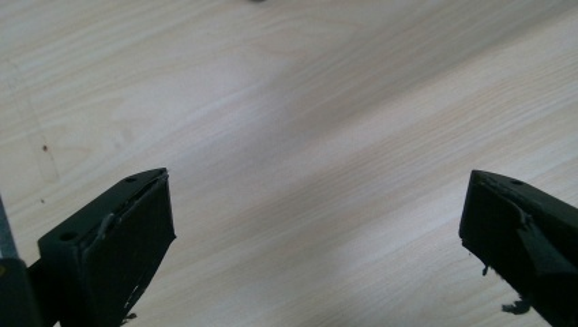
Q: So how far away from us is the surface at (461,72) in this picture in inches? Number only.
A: 7.1
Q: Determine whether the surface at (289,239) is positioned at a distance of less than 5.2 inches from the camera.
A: No
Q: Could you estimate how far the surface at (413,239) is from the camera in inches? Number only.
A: 6.6
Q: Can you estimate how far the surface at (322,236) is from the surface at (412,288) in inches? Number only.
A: 2.2
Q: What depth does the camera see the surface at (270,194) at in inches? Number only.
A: 6.8
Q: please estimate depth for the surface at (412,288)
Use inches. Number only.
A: 6.4
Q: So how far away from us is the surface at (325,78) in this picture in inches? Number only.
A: 7.2
